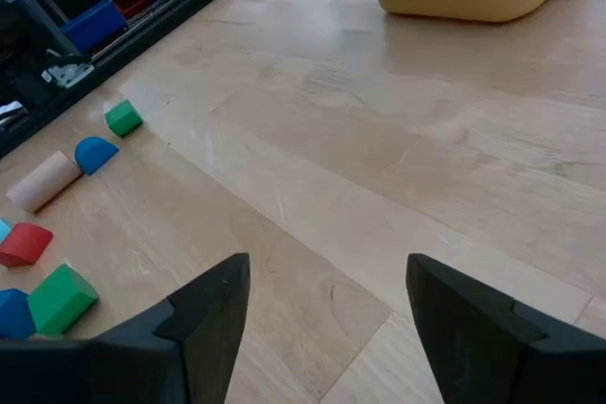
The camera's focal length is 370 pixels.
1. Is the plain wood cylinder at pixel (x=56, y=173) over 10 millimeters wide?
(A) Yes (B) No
A
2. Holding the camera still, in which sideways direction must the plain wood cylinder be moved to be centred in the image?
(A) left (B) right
B
